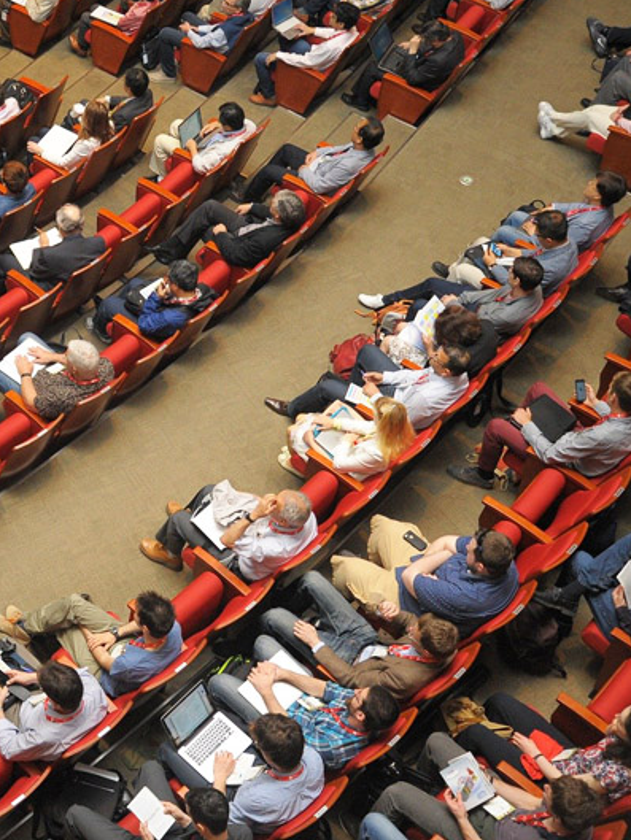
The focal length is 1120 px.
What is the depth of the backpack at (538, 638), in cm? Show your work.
Opposite edges: (495, 633), (569, 633)
Real size ≈ 29.9 cm
Apparent size = 569 - 495 = 74 px
Depth = focal length × real size / apparent size = 1120 × 29.9 / 74 = 452.5 cm
